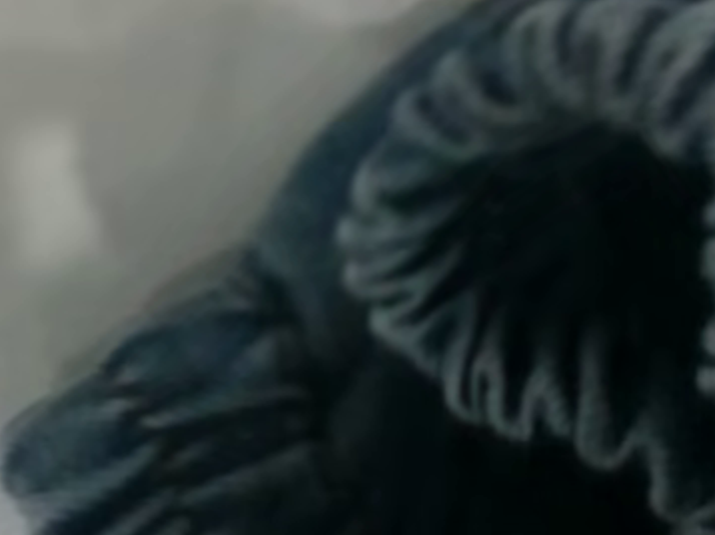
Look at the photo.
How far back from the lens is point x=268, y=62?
about 7 inches
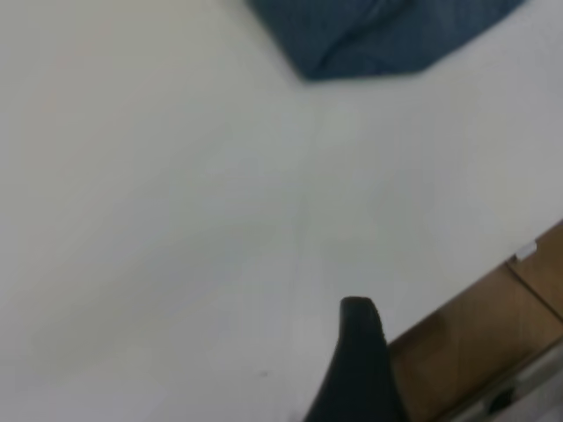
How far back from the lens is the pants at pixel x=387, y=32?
about 20 inches
